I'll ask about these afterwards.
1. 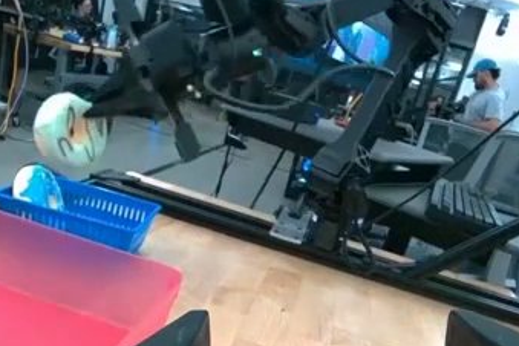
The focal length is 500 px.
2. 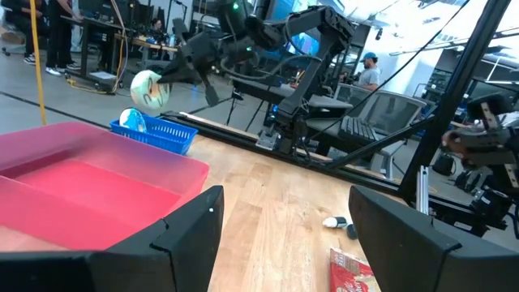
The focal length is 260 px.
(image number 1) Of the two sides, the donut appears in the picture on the left.
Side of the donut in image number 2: left.
